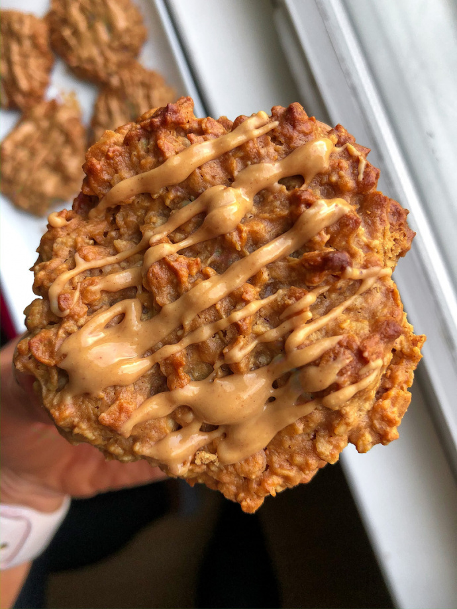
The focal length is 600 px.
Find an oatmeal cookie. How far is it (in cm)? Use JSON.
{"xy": [224, 300], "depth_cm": 12.8}
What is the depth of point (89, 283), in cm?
13.2
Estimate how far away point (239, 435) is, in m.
0.13
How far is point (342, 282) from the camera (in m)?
0.13
